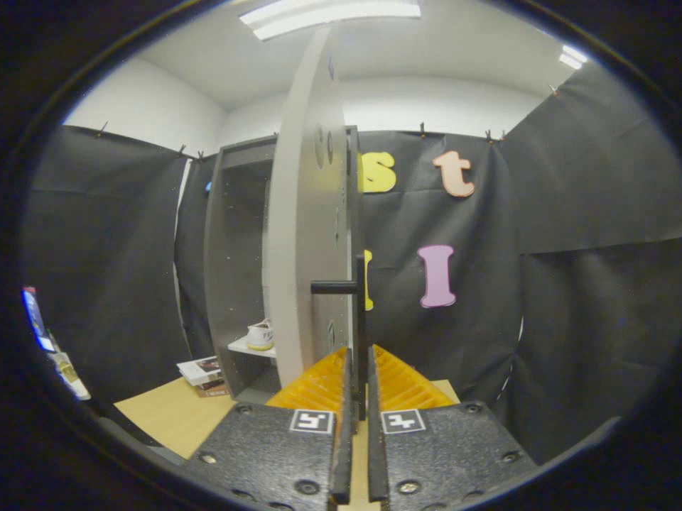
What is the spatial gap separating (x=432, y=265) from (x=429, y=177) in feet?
1.62

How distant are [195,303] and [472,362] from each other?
1.47 meters

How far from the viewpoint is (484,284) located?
3.063 ft

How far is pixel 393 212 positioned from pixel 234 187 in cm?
70.2

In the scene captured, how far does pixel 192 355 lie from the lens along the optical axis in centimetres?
103.5

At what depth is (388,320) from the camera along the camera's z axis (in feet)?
3.34

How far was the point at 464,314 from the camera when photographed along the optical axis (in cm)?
94.4

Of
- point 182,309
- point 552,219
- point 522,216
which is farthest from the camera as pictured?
point 182,309

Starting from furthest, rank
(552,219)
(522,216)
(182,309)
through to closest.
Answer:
1. (182,309)
2. (522,216)
3. (552,219)

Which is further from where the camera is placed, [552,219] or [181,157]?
[181,157]

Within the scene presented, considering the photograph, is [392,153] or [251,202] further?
[392,153]

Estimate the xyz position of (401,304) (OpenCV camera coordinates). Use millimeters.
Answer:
(271, 253, 1009)

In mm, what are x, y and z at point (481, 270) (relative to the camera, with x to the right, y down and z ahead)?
(651, 72, 944)

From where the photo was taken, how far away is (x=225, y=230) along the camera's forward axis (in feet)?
1.99

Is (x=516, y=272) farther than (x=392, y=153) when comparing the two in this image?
No

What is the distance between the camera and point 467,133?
3.331 ft

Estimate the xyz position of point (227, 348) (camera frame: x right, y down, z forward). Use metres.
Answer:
(-0.333, 0.302, 0.565)

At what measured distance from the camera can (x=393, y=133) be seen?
3.518 feet

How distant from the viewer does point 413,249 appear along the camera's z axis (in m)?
1.01

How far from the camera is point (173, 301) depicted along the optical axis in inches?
39.96

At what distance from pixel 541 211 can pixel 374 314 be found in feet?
3.08

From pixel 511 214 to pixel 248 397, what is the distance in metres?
1.40

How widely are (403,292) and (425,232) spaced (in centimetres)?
32.8
